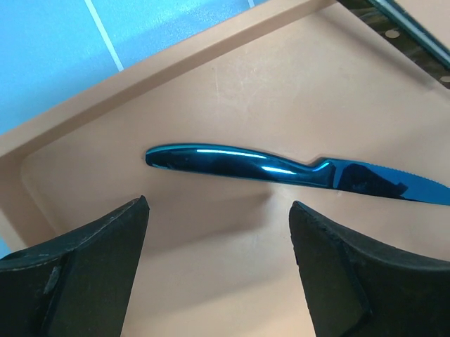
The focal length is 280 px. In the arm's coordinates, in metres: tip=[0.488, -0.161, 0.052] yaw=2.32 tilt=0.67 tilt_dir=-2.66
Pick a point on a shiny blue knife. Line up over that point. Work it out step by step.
Shiny blue knife: pixel (350, 175)
Going straight down, the gripper lands at: (212, 198)
Gap right in the picture ≈ 0.083 m
Gap up in the picture ≈ 0.011 m
Picture right, in the arm's axes = (cos(yaw), sin(yaw)) = (cos(2.32), sin(2.32)) = (-0.681, 0.732)
Picture up, in the arm's axes = (-sin(yaw), cos(yaw)) = (-0.732, -0.681)
Move = gap right × picture right + gap up × picture up = 0.083 × (-0.681, 0.732) + 0.011 × (-0.732, -0.681) = (-0.065, 0.053) m
Goal = tip + move = (0.488, -0.161) + (-0.065, 0.053) = (0.423, -0.108) m
Distance to move = √((-0.065)² + 0.053²) = 0.084 m
Lined up before the move (within 0.02 m)? 0.084 ≥ 0.02, so no
